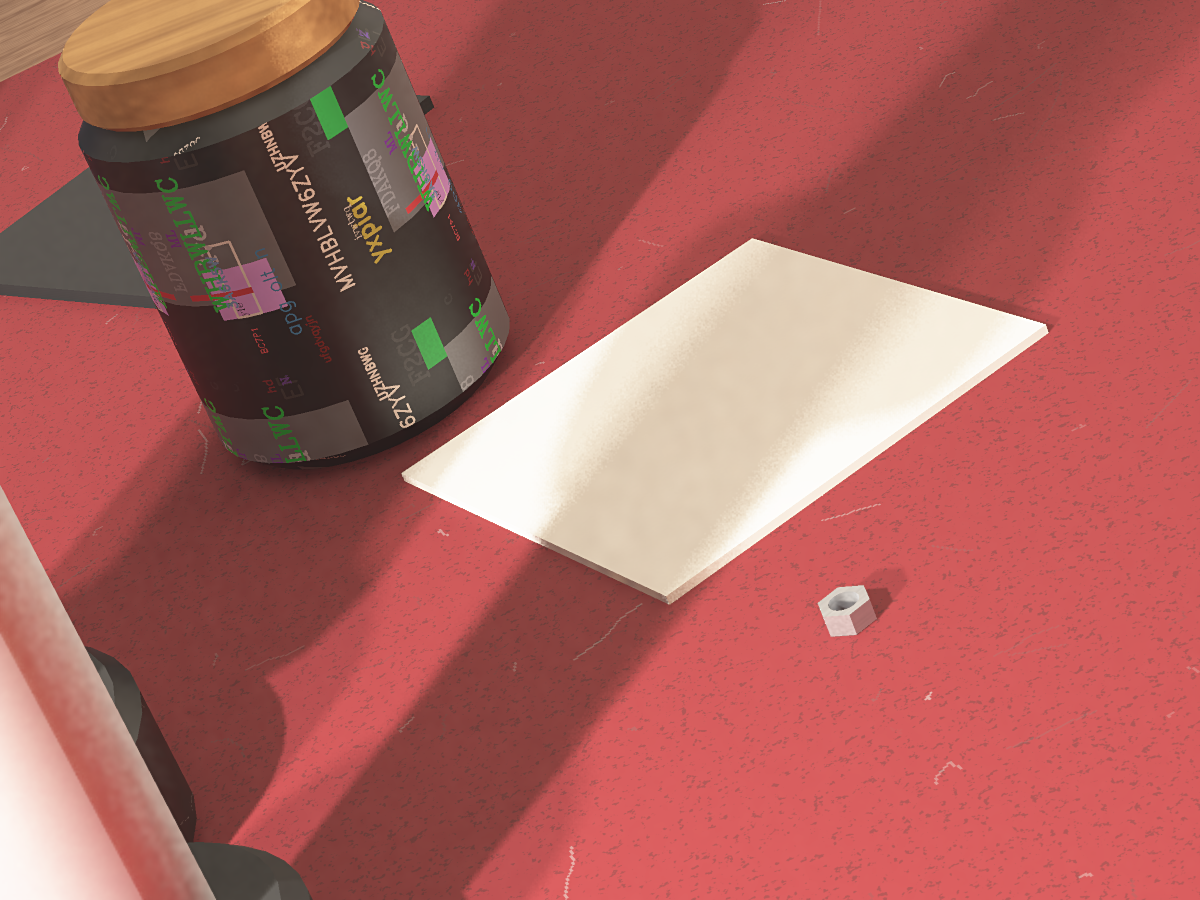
Q1. The jar at [287, 219] and the tile at [719, 414]: distance?
A1. 107 millimeters

Q2. The nut at [847, 611] and the spot at pixel [237, 398]: distance?
A2. 193 millimeters

Q3. The spot at pixel [191, 830] and the spot at pixel [137, 731]: distance?
A3. 26 millimeters

Q4. The spot at pixel [914, 74] and the spot at pixel [312, 303]: distance?
A4. 191 millimeters

